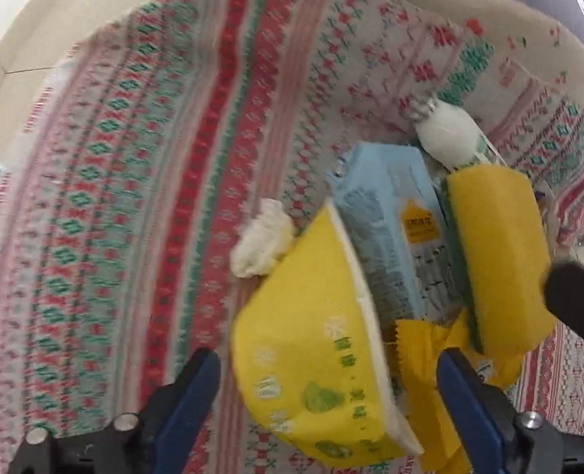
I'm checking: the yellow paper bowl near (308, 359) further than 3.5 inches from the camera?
Yep.

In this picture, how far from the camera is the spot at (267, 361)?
About 4.9 inches.

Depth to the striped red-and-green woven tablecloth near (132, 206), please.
About 6.6 inches.

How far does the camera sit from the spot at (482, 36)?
About 5.3 inches.

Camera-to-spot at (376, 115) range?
About 7.7 inches.

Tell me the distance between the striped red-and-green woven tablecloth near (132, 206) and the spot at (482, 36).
About 8.2 inches.

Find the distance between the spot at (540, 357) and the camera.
About 8.3 inches.

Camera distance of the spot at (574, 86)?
About 5.4 inches.

